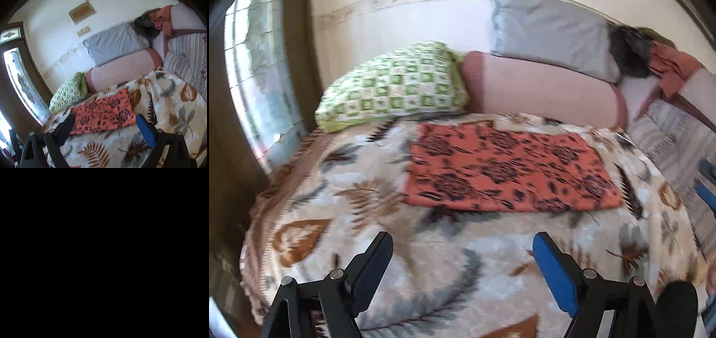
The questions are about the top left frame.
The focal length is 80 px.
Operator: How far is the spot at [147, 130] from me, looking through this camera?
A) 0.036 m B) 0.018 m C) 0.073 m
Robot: C
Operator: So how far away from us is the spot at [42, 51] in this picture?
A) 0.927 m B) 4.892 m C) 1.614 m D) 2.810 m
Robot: A
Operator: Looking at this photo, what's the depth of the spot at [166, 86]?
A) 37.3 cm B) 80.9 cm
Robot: A
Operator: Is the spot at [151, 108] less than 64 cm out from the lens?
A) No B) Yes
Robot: B
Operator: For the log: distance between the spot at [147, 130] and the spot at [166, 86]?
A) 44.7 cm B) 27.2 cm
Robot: A
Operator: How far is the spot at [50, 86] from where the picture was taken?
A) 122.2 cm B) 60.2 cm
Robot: A
